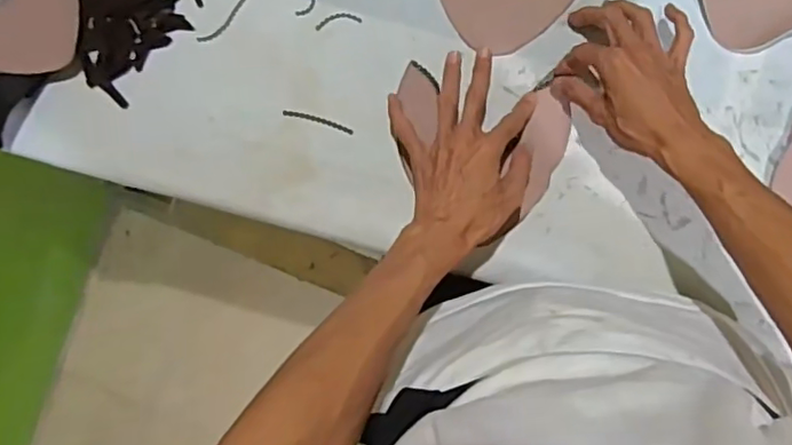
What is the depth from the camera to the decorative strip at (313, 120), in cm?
63.6
